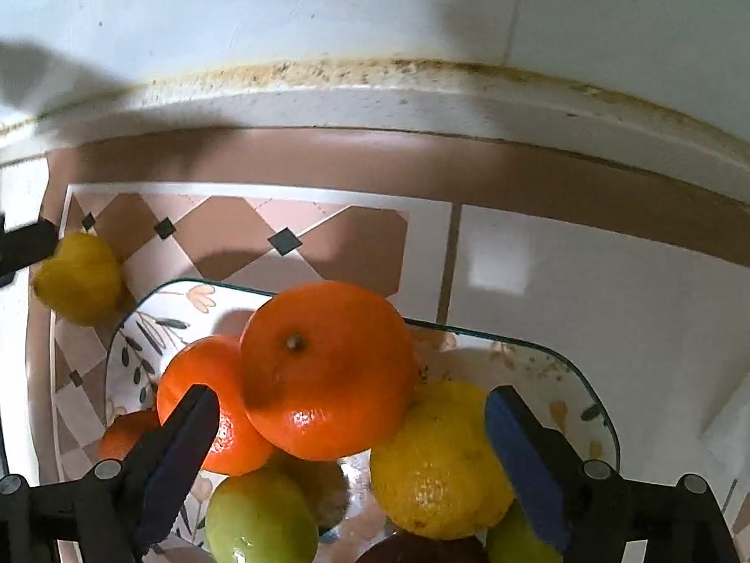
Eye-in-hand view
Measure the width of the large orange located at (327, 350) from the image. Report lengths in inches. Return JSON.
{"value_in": 2.2}
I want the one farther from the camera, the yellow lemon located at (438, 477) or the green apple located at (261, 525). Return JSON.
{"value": "green apple"}
